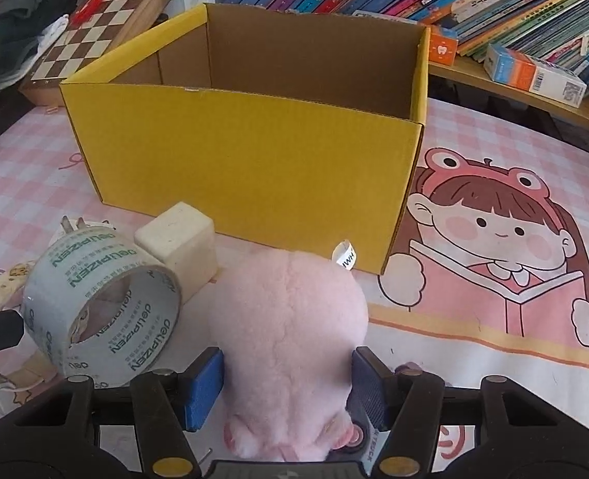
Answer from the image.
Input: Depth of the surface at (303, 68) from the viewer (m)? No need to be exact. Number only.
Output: 0.38
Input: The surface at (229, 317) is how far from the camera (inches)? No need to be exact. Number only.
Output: 6
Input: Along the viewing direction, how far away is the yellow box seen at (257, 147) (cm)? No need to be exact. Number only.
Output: 21
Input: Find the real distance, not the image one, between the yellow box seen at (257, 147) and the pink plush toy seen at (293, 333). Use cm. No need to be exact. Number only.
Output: 12
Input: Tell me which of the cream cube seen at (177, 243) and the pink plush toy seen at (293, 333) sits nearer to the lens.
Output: pink plush toy
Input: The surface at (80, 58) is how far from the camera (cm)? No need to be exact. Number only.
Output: 41
